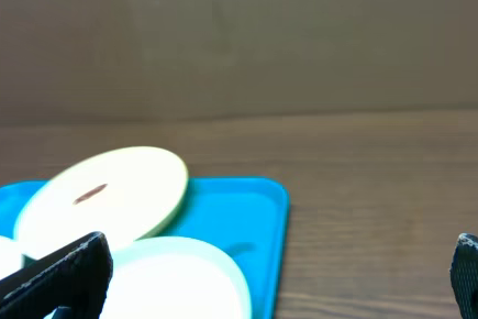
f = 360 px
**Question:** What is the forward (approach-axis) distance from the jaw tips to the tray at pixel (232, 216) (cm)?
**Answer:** Approx. 24.2 cm.

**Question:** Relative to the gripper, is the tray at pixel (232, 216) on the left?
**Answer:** Yep.

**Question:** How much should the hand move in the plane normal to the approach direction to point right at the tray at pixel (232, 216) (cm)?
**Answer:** 5.3 cm to the left; 18.6 cm down.

